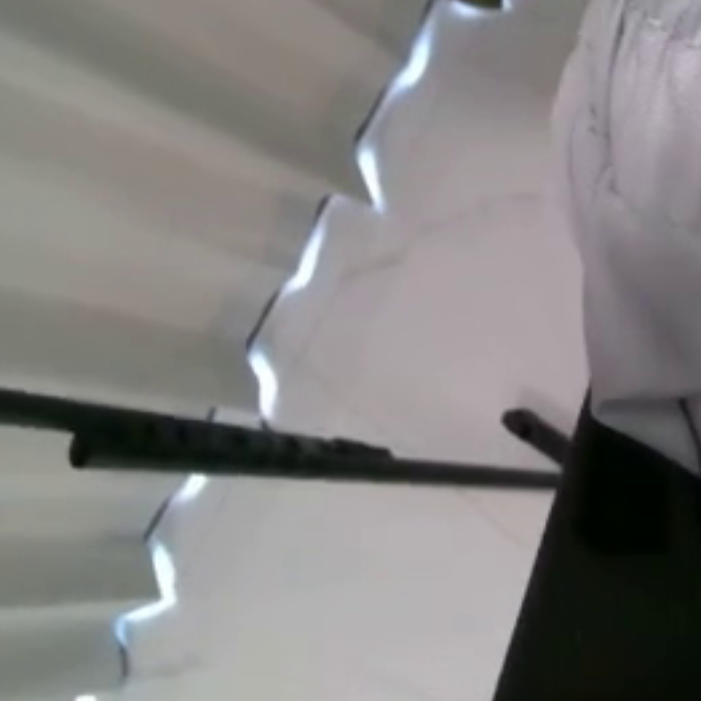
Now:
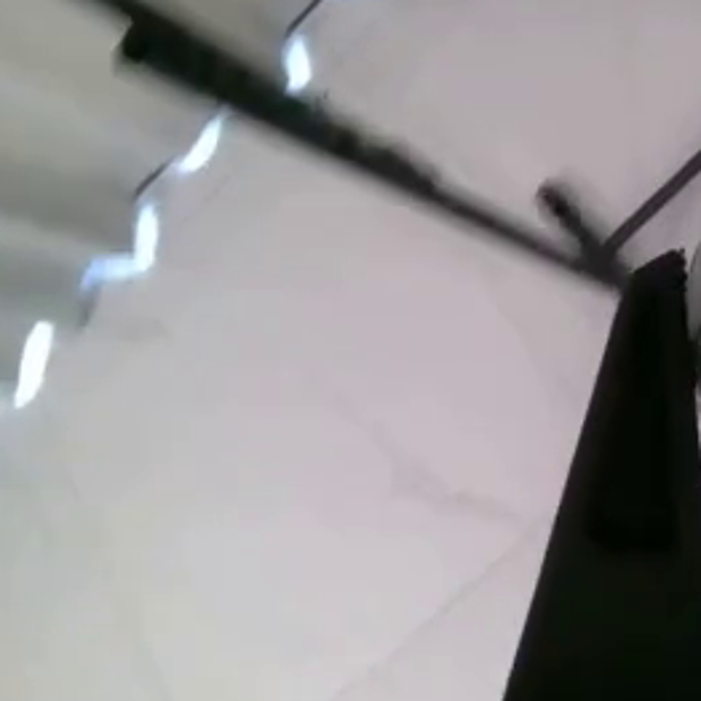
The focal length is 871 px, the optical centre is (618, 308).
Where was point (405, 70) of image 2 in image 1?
[358, 348]
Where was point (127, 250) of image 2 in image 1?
[151, 593]
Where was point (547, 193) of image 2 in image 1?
[510, 421]
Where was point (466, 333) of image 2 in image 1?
[478, 572]
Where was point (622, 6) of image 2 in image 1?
[527, 233]
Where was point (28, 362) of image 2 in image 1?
out of view
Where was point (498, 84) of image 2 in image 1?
[442, 334]
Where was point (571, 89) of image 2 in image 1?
[506, 318]
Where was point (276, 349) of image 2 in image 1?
[309, 645]
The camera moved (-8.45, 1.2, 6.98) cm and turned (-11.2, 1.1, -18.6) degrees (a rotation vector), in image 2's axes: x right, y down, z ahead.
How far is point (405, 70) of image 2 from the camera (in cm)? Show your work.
In image 1: (358, 348)
Lens distortion: small
With the camera's turn undone = (358, 348) rotated by (11.2, -1.1, 18.6) degrees = (363, 89)
Shift in x = 363 - 405 = -42 px
Pixels from centre = 363 - 618 = -255 px
Depth = (focal length * move right - pixels from centre * move ahead) / shift = (871 * (-8.45) - (-255) * 6.98) / (-42) = (-7359.95 - (-1779.9)) / (-42) = -5580.05 / (-42) = 132.9 cm
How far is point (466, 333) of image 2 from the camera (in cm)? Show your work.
In image 1: (478, 572)
Lens distortion: small
With the camera's turn undone = (478, 572) rotated by (11.2, -1.1, 18.6) degrees = (418, 339)
Shift in x = 418 - 466 = -48 px
Pixels from centre = 418 - 618 = -200 px
Depth = (focal length * move right - pixels from centre * move ahead) / shift = (871 * (-8.45) - (-200) * 6.98) / (-48) = (-7359.95 - (-1396)) / (-48) = -5963.95 / (-48) = 124.2 cm
